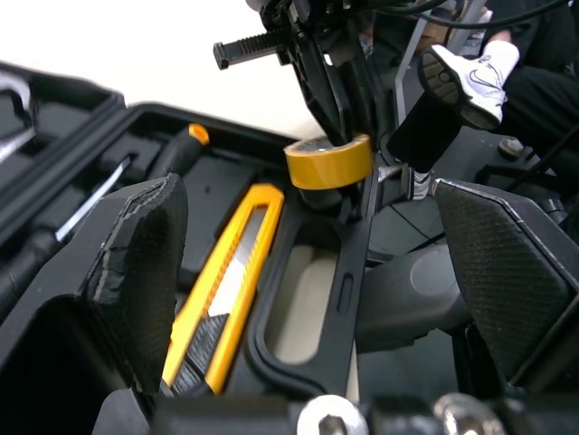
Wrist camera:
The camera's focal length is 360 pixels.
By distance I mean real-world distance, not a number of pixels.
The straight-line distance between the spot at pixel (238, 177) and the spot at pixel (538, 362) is 22.0 centimetres.
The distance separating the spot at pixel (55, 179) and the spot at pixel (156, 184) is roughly 17.6 centimetres.
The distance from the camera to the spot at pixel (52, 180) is 21.5 centimetres.
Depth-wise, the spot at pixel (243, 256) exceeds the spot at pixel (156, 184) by 13.0 centimetres.
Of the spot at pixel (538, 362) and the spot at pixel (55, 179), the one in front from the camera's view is the spot at pixel (538, 362).
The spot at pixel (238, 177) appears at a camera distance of 26.0 centimetres.
